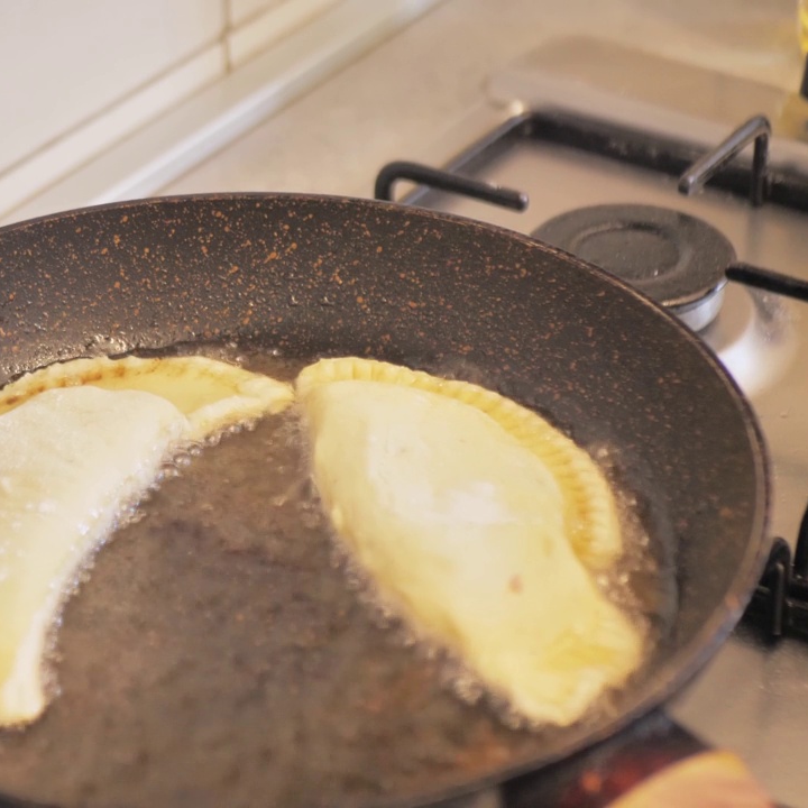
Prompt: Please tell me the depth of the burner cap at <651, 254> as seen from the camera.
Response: 0.645m.

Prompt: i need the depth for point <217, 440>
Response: 0.585m.

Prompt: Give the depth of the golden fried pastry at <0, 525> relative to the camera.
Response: 0.546m.

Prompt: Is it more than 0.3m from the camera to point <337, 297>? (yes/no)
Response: Yes.

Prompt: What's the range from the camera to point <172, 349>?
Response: 0.622m.

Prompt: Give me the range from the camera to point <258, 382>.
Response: 0.600m.

